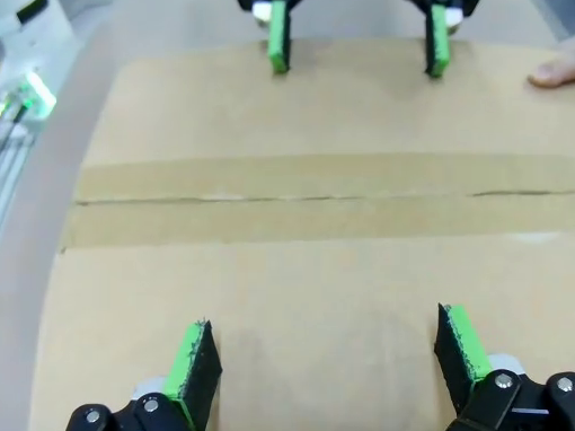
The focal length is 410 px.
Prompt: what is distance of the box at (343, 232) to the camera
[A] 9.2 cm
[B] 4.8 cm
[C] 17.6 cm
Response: C

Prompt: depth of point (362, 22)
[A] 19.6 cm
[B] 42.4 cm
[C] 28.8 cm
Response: B

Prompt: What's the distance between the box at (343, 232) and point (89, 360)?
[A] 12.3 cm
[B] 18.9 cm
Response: A

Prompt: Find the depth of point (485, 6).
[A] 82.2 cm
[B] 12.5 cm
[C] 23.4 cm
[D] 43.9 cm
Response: D

